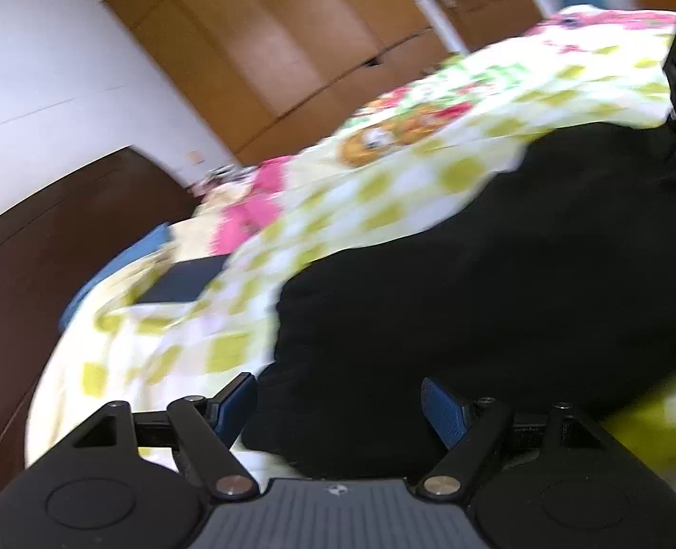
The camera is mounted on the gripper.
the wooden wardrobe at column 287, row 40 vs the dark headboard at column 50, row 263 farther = wooden wardrobe
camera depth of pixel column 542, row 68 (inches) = 21.4
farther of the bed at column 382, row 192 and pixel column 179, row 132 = pixel column 179, row 132
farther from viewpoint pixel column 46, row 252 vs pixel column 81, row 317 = pixel column 46, row 252
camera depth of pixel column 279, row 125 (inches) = 87.7
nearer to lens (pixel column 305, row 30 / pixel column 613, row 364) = pixel column 613, row 364
